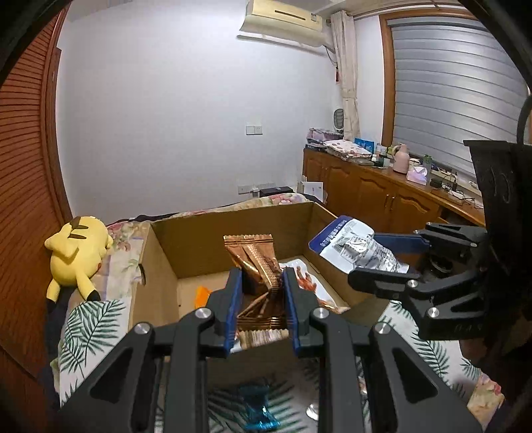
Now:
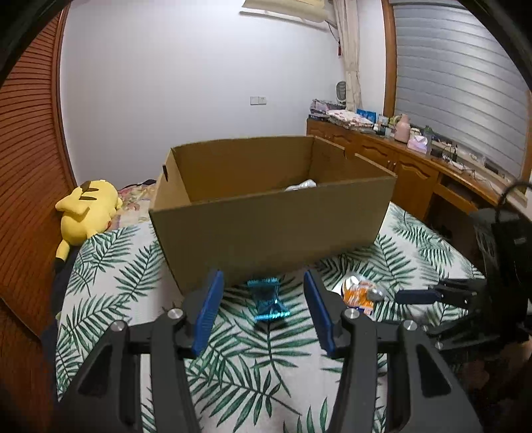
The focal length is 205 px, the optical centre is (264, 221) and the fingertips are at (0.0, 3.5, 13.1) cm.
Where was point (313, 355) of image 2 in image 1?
out of view
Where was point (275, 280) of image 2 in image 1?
[265, 388]
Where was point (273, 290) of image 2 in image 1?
[263, 397]
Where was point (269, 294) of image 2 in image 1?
[259, 404]
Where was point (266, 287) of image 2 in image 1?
[256, 393]
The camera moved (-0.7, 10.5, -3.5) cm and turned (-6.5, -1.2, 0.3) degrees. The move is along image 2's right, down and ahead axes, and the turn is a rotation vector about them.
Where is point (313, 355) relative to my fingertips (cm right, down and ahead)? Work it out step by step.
In image 1: out of view, so can't triangulate
Depth ≈ 16.8 cm
Right of the camera ≈ 4.9 cm
Down from the camera ≈ 13.4 cm
Offset = (right, down, depth) - fingertips = (4.9, 13.4, 16.8) - (0.0, 3.5, 13.1) = (4.9, 9.9, 3.7) cm
Is that point where the fingertips would close? no
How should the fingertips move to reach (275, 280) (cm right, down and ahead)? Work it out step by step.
In image 1: (265, 388)
Lens distortion: too large to triangulate
Depth ≈ 24.3 cm
Right of the camera ≈ 1.4 cm
Down from the camera ≈ 7.3 cm
Offset = (right, down, depth) - fingertips = (1.4, 7.3, 24.3) - (0.0, 3.5, 13.1) = (1.4, 3.8, 11.2) cm
Is that point where the fingertips would close? no
